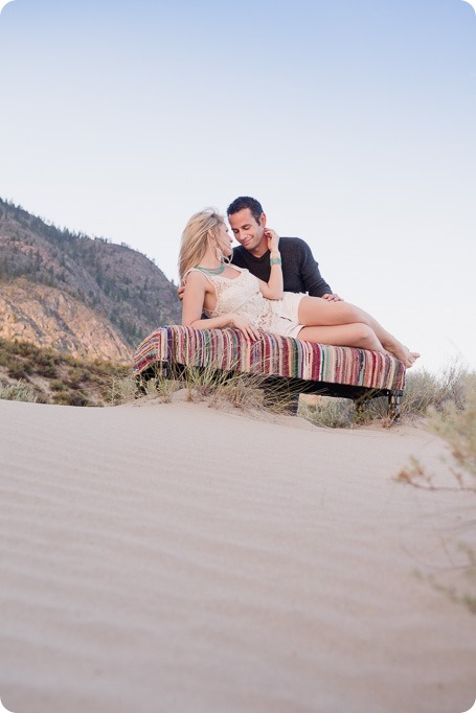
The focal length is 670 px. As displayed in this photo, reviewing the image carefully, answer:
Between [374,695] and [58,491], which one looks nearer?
[374,695]

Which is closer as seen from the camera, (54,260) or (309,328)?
(309,328)

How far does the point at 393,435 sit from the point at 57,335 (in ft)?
87.7

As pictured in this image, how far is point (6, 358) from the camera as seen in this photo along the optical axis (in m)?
18.3

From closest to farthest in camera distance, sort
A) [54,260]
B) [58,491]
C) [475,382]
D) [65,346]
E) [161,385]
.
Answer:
[58,491], [475,382], [161,385], [65,346], [54,260]

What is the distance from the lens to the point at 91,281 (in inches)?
1624

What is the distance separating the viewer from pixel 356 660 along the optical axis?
1.31 meters

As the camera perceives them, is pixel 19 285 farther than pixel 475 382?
Yes

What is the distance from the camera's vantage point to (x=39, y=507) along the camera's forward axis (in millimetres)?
2035

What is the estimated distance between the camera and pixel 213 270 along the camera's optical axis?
228 inches

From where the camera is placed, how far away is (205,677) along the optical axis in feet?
4.06

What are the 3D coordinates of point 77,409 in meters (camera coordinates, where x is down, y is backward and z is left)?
(0.35, -4.51, 1.07)

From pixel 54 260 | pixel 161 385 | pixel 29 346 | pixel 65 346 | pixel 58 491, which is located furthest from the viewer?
pixel 54 260

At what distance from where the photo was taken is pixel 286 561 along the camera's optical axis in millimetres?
1701

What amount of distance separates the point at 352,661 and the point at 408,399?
5.82 m

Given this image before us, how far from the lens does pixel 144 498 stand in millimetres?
2168

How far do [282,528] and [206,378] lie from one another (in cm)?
340

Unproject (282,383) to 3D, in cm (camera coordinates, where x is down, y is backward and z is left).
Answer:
(23, -585, -39)

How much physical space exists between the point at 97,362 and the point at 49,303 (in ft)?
31.8

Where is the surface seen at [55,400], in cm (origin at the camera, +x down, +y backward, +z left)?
(111, -1686, 456)

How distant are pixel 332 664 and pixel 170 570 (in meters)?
0.49

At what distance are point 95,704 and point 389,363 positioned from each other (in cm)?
524

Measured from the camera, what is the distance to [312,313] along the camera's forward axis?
6.05 meters
